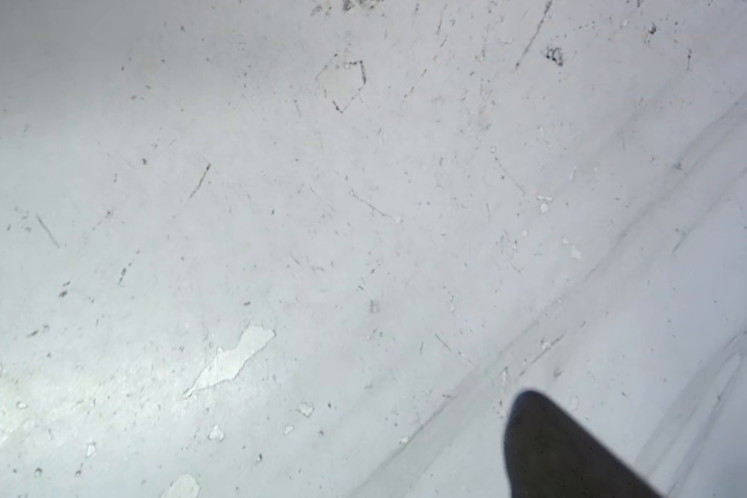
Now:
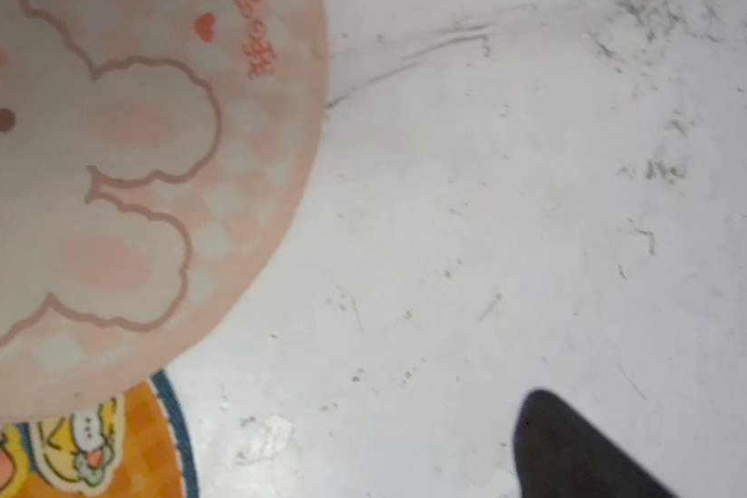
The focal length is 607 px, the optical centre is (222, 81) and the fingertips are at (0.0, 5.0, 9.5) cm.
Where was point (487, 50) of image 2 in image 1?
out of view
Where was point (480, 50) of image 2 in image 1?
out of view
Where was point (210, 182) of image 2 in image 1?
out of view
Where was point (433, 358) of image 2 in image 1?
[149, 247]
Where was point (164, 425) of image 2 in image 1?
out of view
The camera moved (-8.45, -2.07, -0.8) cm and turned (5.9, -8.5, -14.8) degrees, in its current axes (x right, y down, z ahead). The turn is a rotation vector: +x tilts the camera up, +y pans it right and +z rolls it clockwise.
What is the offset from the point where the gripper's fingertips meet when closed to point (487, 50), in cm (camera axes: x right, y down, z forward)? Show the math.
Match in image 1: out of view, so can't triangulate
Depth by eye ≈ 21.9 cm
Right of the camera = (x - centre x) × depth / focal length = (487 - 222) × 21.9 / 607 = 9.6 cm
Down from the camera = (y - centre y) × depth / focal length = (50 - 81) × 21.9 / 607 = -1.1 cm
Offset = (right, down, depth) - fingertips = (9.6, -1.1, 21.9) - (0.0, 5.0, 9.5) = (9.6, -6.1, 12.4) cm
Between the fingers? no
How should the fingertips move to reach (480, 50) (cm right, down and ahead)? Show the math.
Match in image 1: out of view, so can't triangulate
Depth by eye ≈ 21.8 cm
Right of the camera = (x - centre x) × depth / focal length = (480 - 222) × 21.8 / 607 = 9.3 cm
Down from the camera = (y - centre y) × depth / focal length = (50 - 81) × 21.8 / 607 = -1.1 cm
Offset = (right, down, depth) - fingertips = (9.3, -1.1, 21.8) - (0.0, 5.0, 9.5) = (9.3, -6.1, 12.3) cm
Between the fingers? no
